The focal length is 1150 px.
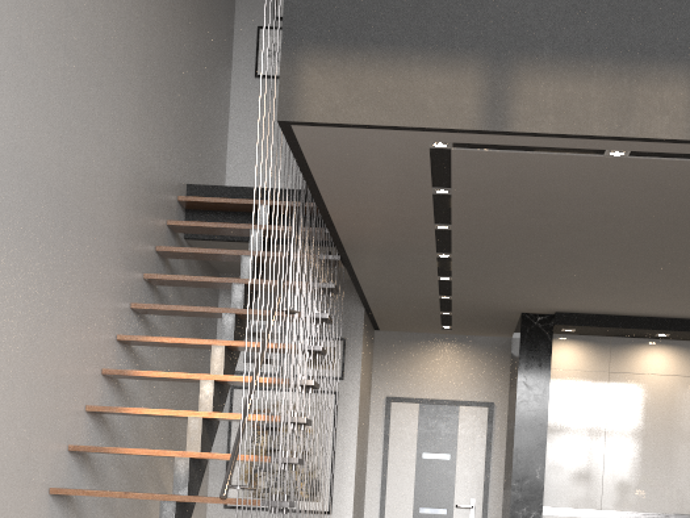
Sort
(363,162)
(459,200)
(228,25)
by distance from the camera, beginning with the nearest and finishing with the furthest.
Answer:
(363,162), (459,200), (228,25)

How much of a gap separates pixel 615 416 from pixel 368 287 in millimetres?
2367

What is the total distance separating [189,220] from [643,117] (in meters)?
4.25

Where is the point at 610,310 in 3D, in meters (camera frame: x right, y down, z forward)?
(2.00, 0.38, 8.68)

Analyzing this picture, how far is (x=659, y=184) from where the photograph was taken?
534cm

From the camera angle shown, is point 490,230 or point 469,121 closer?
point 469,121

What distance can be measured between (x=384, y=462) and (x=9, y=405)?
5.55 m

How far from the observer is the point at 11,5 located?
5257 mm

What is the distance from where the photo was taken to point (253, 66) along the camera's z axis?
32.3ft

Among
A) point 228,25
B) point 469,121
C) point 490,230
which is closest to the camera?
point 469,121

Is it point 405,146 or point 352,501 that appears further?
point 352,501

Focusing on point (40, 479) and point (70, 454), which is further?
point (70, 454)

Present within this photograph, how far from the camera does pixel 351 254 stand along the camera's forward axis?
733cm

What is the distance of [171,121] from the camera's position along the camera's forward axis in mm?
7945

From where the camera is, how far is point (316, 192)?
5.93 meters

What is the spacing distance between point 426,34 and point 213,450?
204 inches

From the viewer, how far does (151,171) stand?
7467mm

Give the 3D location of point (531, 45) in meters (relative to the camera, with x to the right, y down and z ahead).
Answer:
(0.75, -0.83, 4.83)

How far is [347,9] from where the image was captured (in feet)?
16.2

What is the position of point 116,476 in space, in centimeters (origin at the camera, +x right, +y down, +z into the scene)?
(-134, 126, 672)

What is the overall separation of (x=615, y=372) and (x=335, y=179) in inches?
171

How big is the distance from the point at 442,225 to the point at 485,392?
420 centimetres

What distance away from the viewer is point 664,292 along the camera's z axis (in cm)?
783
